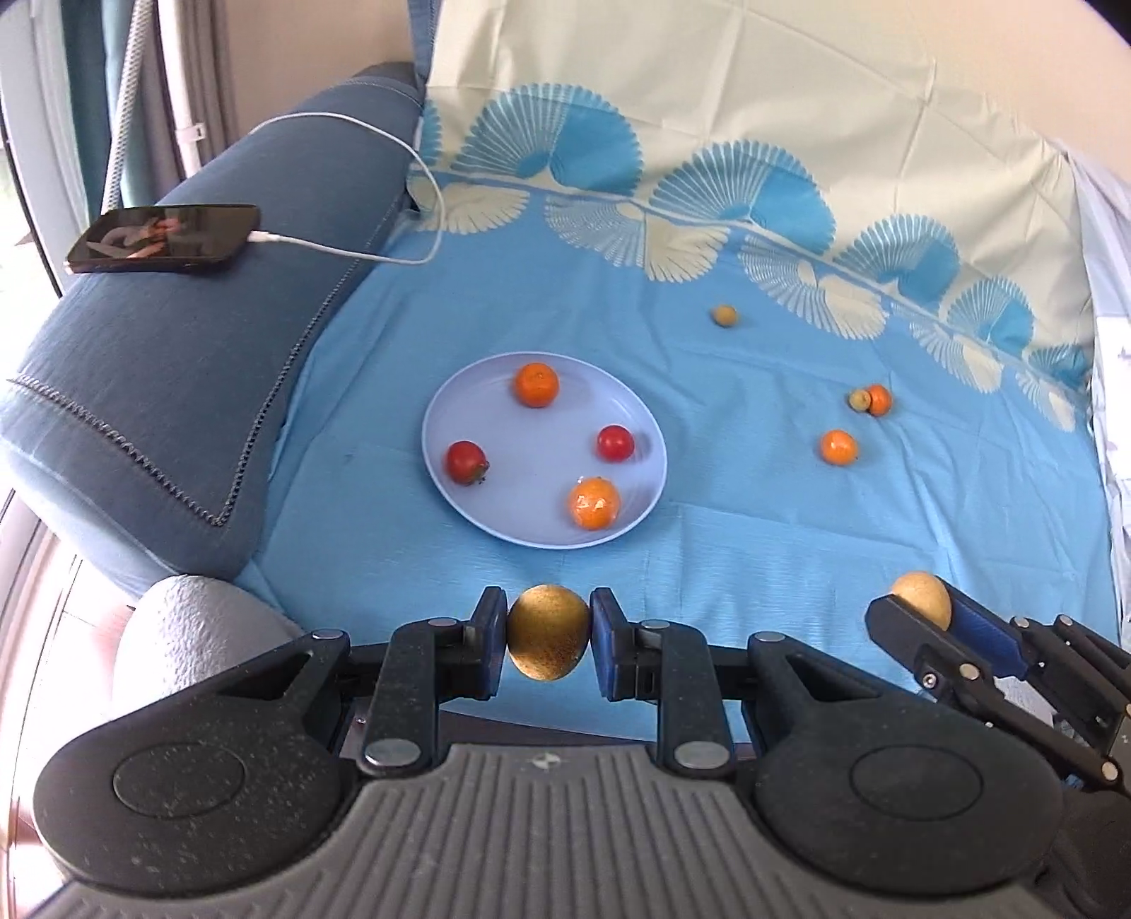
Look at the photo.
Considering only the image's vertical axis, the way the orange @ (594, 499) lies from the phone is down.
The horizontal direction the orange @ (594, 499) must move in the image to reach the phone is left.
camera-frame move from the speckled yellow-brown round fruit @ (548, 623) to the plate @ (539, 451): 0.9 cm left, 5.5 cm up and 30.2 cm forward
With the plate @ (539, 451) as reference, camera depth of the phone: closer.
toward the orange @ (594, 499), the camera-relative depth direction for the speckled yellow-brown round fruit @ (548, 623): farther
